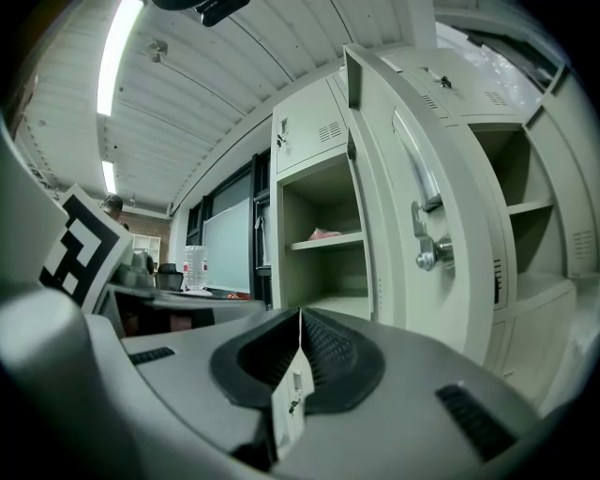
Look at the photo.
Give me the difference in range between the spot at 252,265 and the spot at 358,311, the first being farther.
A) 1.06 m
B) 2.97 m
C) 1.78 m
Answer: A
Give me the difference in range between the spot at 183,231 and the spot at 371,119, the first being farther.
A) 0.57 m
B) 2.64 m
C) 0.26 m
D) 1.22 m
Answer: B
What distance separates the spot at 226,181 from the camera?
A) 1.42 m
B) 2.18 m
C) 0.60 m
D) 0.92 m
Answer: B
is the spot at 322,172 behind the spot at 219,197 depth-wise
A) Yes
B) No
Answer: B
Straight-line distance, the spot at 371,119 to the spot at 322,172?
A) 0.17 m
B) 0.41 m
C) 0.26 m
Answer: C
